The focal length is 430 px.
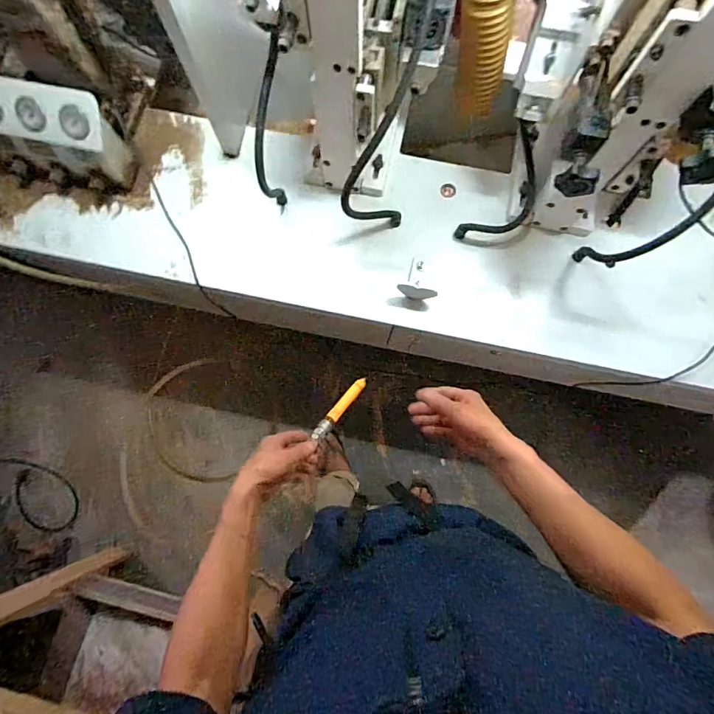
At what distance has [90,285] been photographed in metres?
1.144

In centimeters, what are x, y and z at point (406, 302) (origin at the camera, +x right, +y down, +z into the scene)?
(10.6, -11.9, 93.6)

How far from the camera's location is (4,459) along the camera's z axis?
1.336 m

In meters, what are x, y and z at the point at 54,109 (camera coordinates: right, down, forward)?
(-0.606, -0.495, 0.863)

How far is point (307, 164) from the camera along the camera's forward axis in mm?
984

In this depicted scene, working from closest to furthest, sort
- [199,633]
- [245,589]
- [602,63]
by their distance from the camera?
[199,633]
[245,589]
[602,63]

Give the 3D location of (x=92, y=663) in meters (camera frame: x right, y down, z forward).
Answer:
(-0.737, 0.855, 1.203)

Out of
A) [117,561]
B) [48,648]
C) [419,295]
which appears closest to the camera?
[419,295]

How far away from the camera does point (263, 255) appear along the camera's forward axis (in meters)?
1.013

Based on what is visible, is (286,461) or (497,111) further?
(497,111)

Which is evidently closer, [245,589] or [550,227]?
[245,589]

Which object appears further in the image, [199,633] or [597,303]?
[597,303]

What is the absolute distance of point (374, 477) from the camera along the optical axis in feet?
5.043

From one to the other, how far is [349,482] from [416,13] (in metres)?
1.145

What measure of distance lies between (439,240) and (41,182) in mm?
915

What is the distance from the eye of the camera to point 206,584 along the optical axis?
518 mm

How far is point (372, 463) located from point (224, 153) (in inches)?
42.37

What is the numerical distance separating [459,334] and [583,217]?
35.4 centimetres

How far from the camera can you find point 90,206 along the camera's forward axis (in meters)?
1.005

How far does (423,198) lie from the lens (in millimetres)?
992

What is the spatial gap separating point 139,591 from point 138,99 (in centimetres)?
141.7

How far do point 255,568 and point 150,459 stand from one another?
44.52 inches

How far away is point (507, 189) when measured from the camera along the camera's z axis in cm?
100.7
